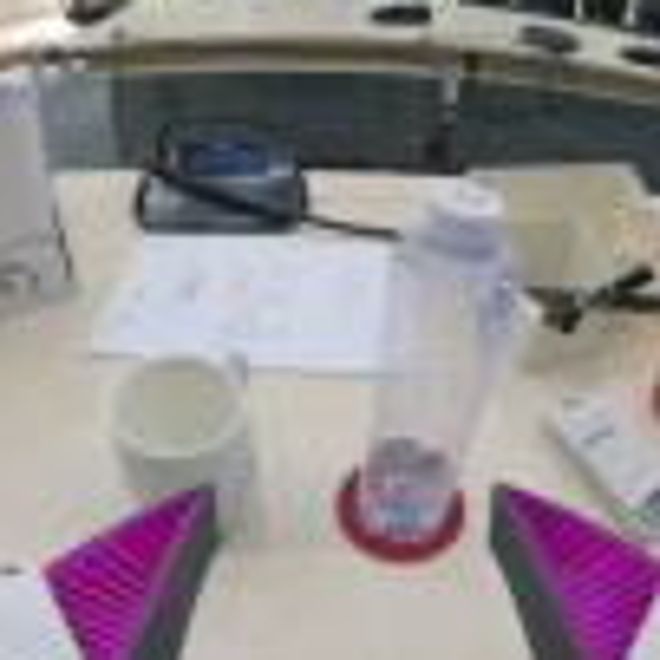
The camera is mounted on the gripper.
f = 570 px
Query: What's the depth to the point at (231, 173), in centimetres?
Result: 67.1
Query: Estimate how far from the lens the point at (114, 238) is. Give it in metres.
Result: 0.629
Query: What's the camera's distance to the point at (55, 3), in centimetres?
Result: 401.1
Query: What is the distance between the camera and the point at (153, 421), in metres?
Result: 0.359
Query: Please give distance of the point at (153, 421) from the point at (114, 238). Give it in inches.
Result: 13.6
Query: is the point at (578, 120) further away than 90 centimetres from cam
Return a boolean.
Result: True
